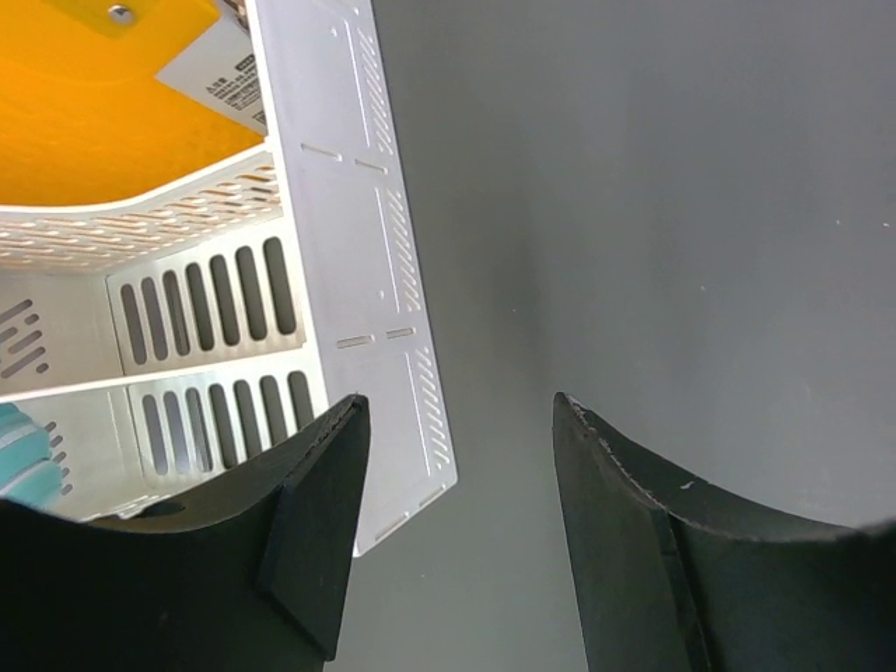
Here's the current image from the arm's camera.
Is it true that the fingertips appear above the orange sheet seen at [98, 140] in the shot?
No
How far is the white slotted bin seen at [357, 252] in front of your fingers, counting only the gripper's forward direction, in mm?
Around 102mm
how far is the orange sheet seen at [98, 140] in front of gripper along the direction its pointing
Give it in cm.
Around 15.1cm
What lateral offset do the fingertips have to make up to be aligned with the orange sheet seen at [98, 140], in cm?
Left 17.0cm
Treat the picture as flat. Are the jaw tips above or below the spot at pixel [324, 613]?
Above
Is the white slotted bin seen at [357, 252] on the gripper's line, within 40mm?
No
